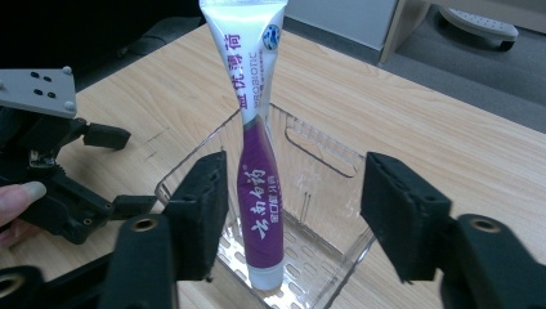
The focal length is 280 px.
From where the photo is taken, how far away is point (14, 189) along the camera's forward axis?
17.8cm

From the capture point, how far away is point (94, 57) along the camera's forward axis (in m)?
1.290

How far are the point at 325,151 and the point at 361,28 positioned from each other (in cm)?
135.5

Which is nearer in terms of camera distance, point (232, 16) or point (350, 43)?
point (232, 16)

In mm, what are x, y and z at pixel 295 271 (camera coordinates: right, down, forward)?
(19, 95, 227)

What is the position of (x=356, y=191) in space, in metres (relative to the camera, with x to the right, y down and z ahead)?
(0.053, 0.023, 0.177)

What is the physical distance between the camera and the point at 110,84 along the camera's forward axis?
38.6cm

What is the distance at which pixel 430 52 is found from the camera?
1.421 metres

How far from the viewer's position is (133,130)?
1.088 ft

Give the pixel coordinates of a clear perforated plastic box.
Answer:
(322, 174)

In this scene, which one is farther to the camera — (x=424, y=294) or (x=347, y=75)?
(x=347, y=75)

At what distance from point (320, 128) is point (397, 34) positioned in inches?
48.72

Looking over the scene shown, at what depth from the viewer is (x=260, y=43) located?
144 millimetres

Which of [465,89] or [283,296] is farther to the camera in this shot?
[465,89]

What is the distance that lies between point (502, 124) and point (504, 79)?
1.281 meters

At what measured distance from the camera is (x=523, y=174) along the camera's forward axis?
0.285 metres

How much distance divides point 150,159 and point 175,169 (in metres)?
0.162

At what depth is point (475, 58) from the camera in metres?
1.382
